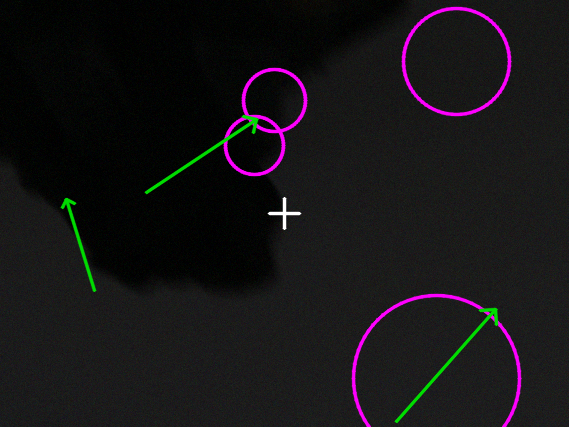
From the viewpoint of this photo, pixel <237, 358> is 30.0 centimetres away.
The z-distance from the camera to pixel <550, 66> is 18.5 centimetres.
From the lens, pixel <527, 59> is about 18.5 centimetres away.
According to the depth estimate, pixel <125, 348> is 31.1 centimetres from the camera.
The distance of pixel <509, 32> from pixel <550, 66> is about 1.5 centimetres.
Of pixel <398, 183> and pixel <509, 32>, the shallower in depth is pixel <509, 32>.
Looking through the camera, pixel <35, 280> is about 28.8 centimetres away.
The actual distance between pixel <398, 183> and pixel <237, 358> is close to 11.7 centimetres.
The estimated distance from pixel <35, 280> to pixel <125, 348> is 4.9 centimetres.
